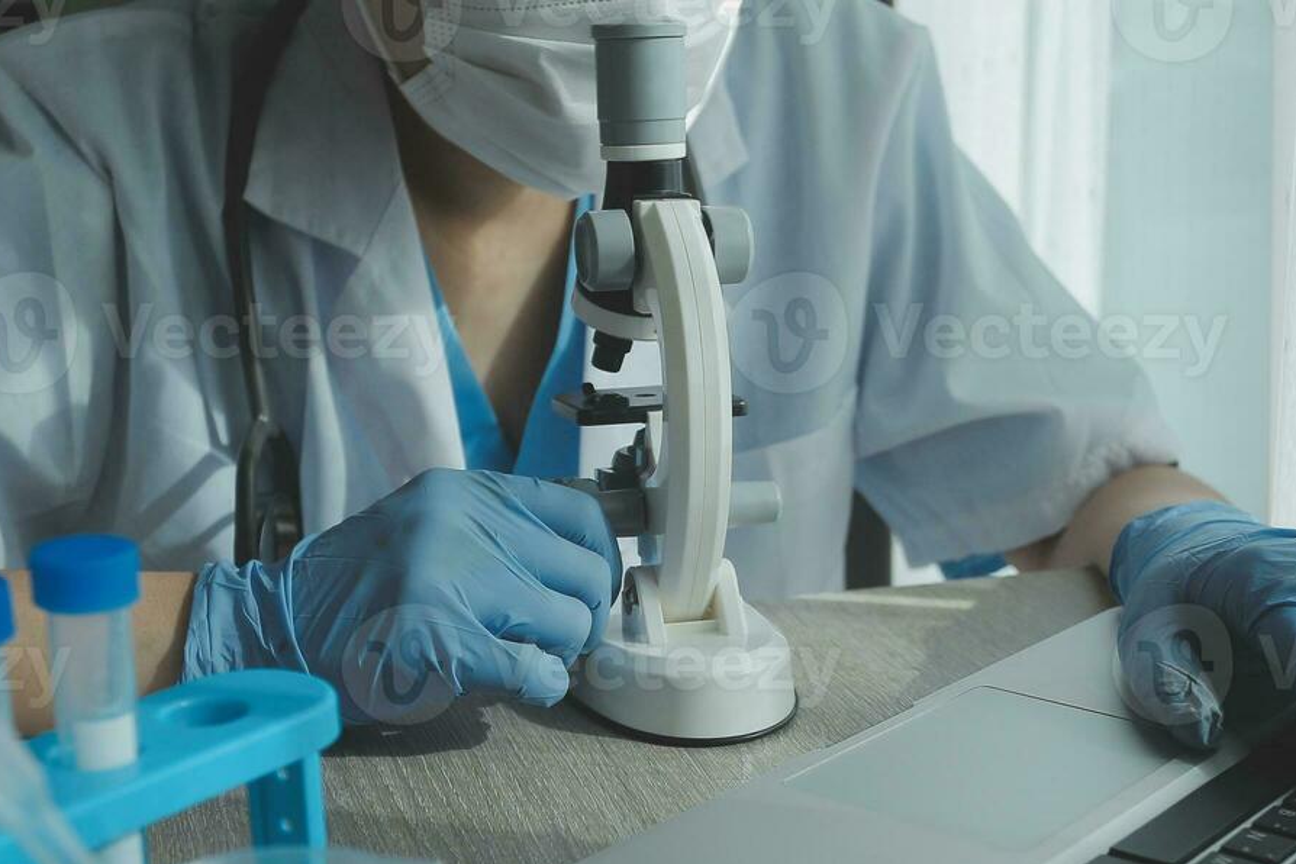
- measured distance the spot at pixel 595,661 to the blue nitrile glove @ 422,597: 3 in
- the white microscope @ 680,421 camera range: 28 in
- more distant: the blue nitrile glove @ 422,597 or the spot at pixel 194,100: the spot at pixel 194,100
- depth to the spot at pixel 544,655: 29 in
